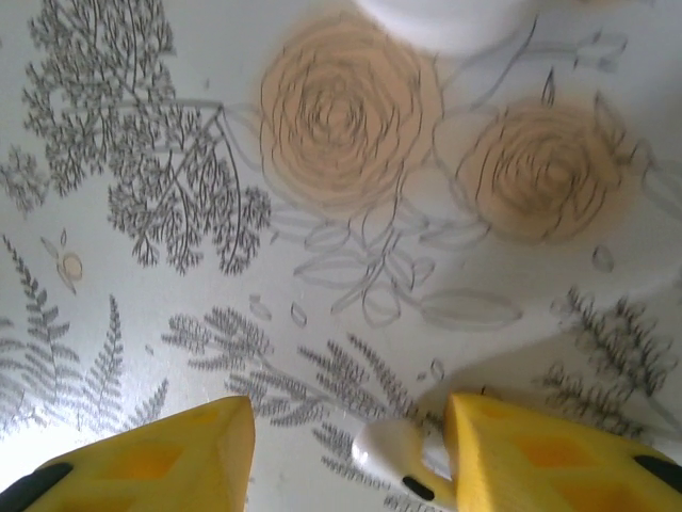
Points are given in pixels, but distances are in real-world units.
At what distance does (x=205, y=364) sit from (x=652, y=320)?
10.4 centimetres

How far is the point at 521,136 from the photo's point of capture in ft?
0.259

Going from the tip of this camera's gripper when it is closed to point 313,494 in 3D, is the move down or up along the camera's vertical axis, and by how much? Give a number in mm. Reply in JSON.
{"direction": "down", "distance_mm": 28}

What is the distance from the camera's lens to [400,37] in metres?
0.082

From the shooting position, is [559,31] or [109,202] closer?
[559,31]

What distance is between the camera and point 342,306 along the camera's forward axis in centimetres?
9.7

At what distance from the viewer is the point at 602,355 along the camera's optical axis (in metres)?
0.082

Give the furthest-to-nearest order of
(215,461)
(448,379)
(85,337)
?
1. (85,337)
2. (448,379)
3. (215,461)

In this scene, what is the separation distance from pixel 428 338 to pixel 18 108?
0.128 m

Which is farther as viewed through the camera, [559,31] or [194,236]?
[194,236]

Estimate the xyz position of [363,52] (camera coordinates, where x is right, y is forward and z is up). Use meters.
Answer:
(0.004, 0.085, 0.042)

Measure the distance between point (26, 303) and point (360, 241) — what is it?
11.2 cm

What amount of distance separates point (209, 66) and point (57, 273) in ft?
0.258

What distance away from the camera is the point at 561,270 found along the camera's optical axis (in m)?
0.081

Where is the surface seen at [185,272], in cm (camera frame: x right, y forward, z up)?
(-4.1, 10.9, -0.4)

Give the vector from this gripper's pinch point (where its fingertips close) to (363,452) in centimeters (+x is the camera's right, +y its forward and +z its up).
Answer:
(0.3, 0.2, -0.9)

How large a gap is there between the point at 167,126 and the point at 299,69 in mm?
37

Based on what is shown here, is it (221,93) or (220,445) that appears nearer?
(220,445)

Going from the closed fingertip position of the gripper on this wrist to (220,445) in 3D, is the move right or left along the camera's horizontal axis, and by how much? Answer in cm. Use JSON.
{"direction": "left", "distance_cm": 2.3}

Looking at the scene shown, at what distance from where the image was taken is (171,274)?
11.1 centimetres

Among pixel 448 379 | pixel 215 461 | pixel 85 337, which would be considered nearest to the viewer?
pixel 215 461

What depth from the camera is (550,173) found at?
79mm

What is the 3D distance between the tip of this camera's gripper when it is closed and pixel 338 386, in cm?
0.9

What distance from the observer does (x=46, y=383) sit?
0.135 metres

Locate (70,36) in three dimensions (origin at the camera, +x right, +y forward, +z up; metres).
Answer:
(-0.070, 0.106, 0.056)

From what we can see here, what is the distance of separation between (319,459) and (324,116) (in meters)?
0.085

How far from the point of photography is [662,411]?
0.264 feet
